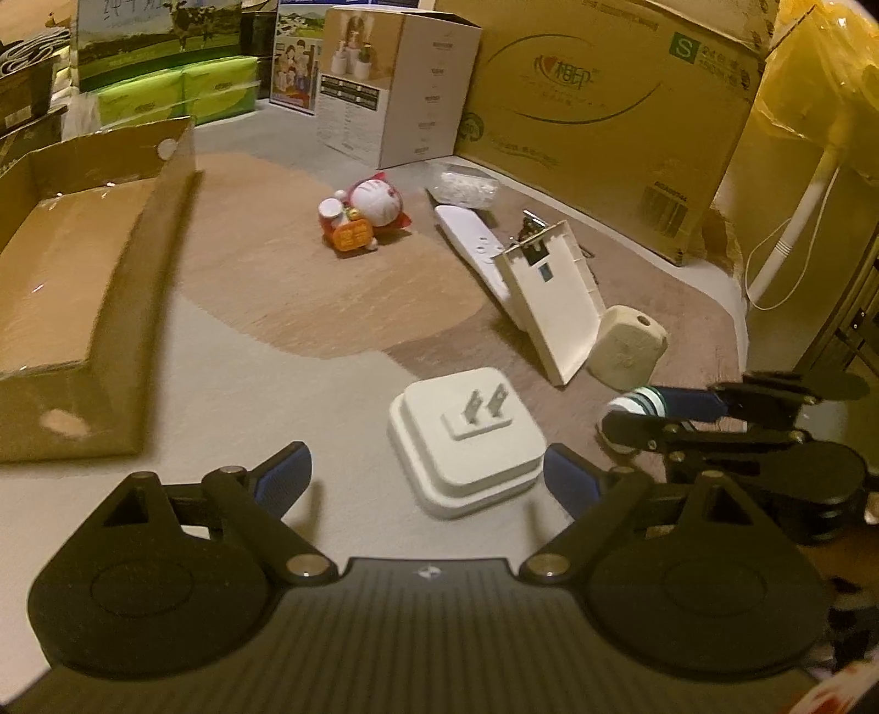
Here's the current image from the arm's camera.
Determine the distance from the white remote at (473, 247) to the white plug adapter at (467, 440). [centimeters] 17.5 cm
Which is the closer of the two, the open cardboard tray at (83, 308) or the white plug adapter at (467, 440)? the white plug adapter
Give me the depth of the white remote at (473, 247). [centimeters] 30.3 cm
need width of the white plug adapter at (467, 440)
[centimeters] 6.4 cm
